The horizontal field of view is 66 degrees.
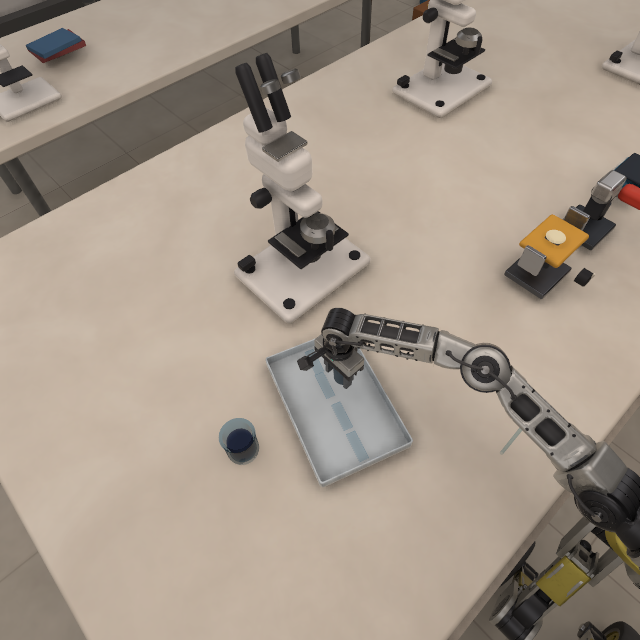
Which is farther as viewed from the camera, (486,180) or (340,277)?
(486,180)

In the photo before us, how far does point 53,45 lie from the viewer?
2249mm

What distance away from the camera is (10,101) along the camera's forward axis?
212.1 cm

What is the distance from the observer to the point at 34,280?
1.51m

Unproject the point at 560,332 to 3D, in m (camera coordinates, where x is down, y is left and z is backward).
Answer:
(0.034, -0.660, -1.360)

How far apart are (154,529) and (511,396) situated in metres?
0.81

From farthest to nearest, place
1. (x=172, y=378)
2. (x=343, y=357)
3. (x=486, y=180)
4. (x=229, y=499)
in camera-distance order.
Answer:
1. (x=486, y=180)
2. (x=172, y=378)
3. (x=229, y=499)
4. (x=343, y=357)

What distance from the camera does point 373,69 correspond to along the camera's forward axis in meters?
2.14

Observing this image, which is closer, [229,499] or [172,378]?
[229,499]

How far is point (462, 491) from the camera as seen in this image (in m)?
1.13

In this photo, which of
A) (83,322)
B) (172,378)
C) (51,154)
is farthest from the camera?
(51,154)

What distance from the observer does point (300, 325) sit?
1395 millimetres

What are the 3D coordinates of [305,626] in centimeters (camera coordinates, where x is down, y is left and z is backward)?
(61.1, 2.9, -98.7)

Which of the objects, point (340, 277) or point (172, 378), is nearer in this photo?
point (172, 378)

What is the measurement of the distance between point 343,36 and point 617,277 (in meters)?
3.24

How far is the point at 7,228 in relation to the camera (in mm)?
2751

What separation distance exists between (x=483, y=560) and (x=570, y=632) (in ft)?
2.98

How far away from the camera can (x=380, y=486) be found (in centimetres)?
113.8

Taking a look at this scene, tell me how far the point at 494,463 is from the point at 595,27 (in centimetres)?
220.6

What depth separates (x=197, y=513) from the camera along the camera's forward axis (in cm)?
111.5

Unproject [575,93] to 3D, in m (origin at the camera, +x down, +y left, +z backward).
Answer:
(-0.913, -1.030, -1.997)

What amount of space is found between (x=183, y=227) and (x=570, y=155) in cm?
138.7

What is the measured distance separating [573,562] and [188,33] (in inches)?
106.38
